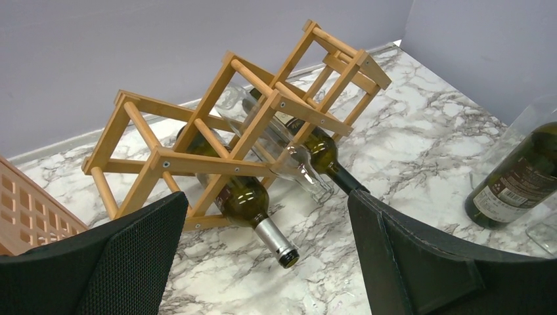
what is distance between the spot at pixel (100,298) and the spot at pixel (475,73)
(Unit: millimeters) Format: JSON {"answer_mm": 879}
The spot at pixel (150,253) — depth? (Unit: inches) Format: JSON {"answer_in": 4.2}
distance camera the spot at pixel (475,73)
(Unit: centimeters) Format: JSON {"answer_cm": 71.6}
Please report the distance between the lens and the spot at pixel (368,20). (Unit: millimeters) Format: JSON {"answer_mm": 773}
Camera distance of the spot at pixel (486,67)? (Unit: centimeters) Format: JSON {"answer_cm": 68.8}
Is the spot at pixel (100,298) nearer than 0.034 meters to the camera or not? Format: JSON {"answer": false}
